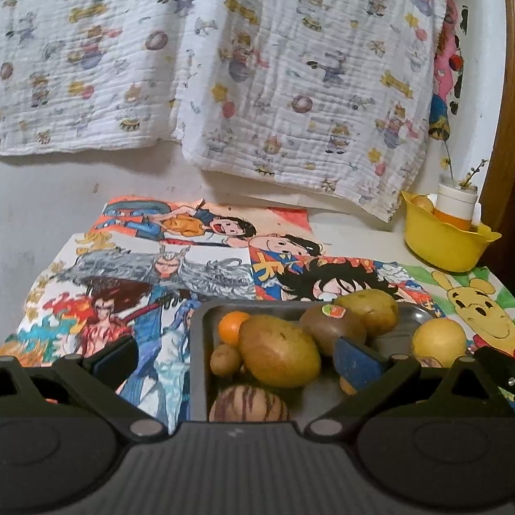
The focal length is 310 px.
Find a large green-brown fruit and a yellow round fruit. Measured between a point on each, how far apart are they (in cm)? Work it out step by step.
Large green-brown fruit: at (278, 351), depth: about 21.9 cm
Yellow round fruit: at (441, 340), depth: about 24.5 cm
Difference across the image: about 17.0 cm
Depth difference = 24.5 - 21.9 = 2.6 cm
Distance = sqrt(difference across the image^2 + depth difference^2) = sqrt(17.0^2 + 2.6^2) = 17.2 cm
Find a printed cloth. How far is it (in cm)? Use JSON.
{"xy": [300, 82], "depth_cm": 44.1}
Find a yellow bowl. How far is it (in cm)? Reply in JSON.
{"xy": [450, 248], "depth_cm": 43.9}
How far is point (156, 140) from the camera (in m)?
0.48
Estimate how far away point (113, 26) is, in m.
0.37
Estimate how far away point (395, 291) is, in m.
0.41
